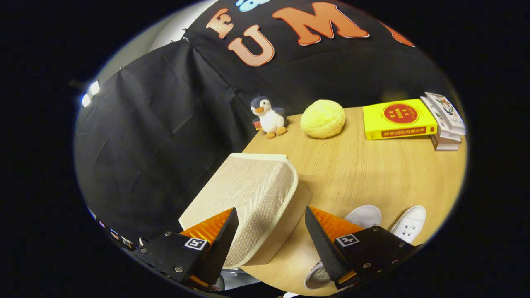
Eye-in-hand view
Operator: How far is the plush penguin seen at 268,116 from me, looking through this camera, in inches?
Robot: Looks like 24.3 in.
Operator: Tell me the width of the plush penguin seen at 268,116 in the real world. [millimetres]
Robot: 129 mm, roughly.
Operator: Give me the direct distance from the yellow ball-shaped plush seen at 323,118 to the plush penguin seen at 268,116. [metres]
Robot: 0.277 m
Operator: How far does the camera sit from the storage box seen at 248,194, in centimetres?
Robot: Estimated at 21.7 cm.
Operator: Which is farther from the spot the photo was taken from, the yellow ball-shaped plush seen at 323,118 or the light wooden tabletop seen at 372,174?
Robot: The more distant is the yellow ball-shaped plush.
